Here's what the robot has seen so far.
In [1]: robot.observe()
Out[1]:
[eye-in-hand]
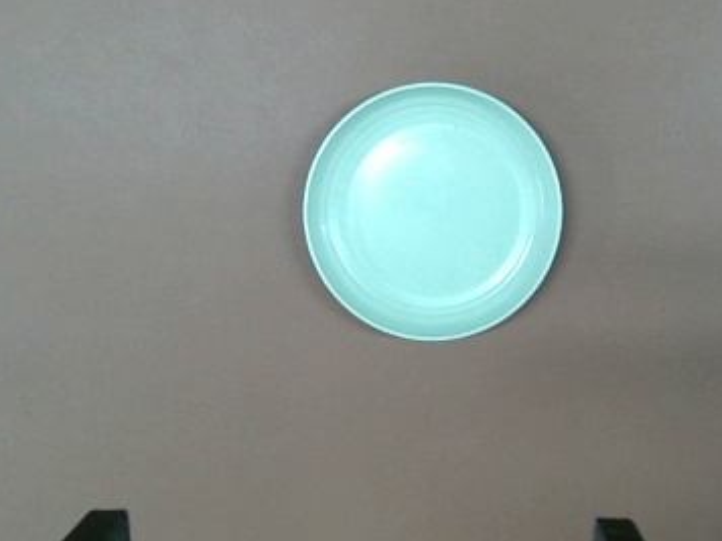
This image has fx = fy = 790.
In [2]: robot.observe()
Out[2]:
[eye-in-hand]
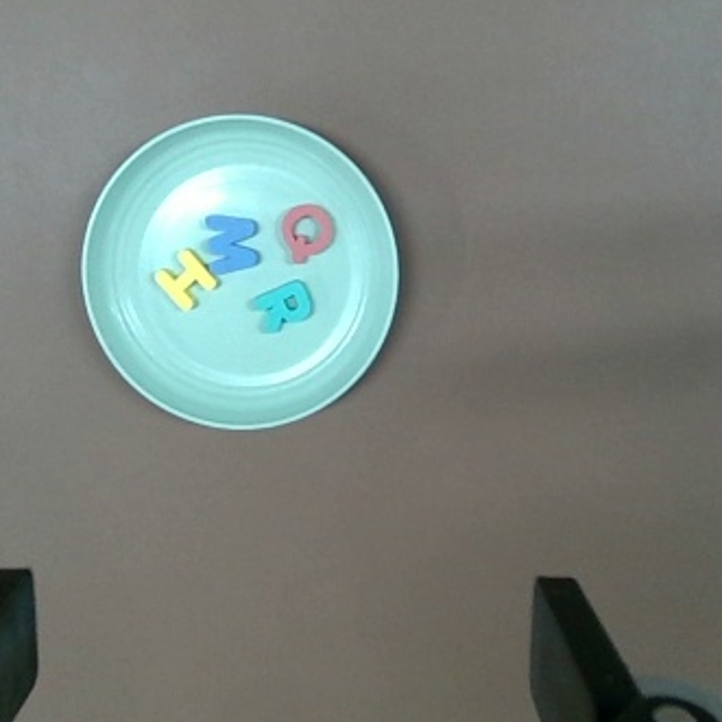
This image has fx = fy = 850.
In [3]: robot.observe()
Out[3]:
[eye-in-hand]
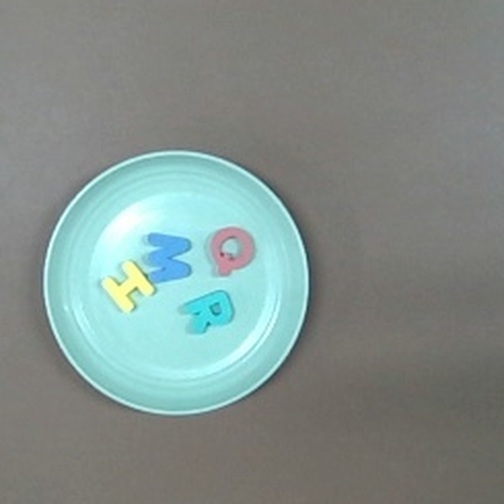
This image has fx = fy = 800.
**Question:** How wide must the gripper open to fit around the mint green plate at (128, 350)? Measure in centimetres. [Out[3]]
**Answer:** about 20.1cm

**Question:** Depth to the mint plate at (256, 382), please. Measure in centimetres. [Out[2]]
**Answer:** about 55.9cm

